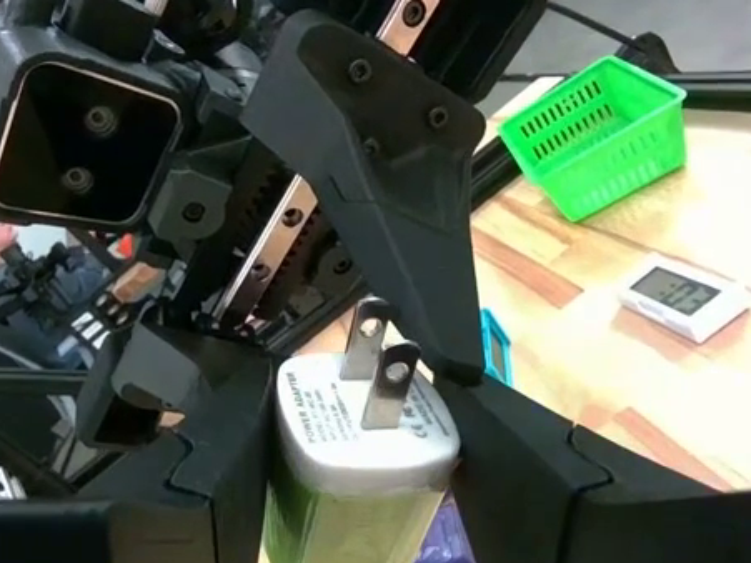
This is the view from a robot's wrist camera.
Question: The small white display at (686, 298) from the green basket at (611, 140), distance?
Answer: The 3D distance between the small white display at (686, 298) and the green basket at (611, 140) comes to 5.8 inches.

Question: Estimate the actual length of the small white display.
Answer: The longest side of the small white display is approximately 2.2 inches.

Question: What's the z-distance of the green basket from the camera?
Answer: The green basket appears at a camera distance of 15.3 inches.

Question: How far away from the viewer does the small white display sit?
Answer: The estimated depth of the small white display from the camera is 11.7 inches.

